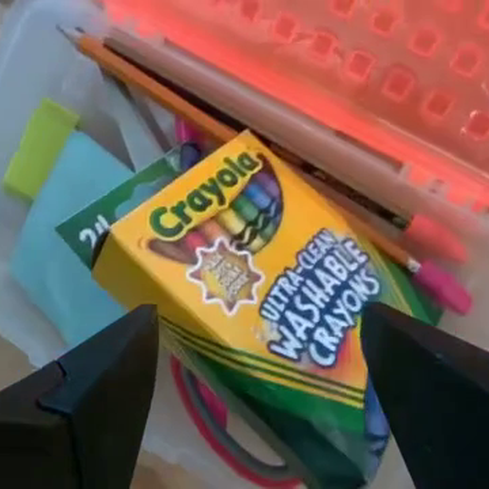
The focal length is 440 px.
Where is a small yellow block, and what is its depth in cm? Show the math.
Pixel: (41, 147)
Opposite edges: (13, 194), (62, 106)
Size in pixels = sqrt((62 - 13)^2 + (194 - 106)^2) = 101 px
Physical size: about 4.6 cm
Distance from the camera = focal length * physical size / size in pixels = 440 * 4.6 / 101 = 20.0 cm
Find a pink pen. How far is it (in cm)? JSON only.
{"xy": [433, 277], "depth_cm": 15.3}
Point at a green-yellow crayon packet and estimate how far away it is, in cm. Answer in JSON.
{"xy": [257, 273], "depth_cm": 12.7}
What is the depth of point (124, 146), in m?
0.19
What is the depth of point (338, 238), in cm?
14.5
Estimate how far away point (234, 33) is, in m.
0.18
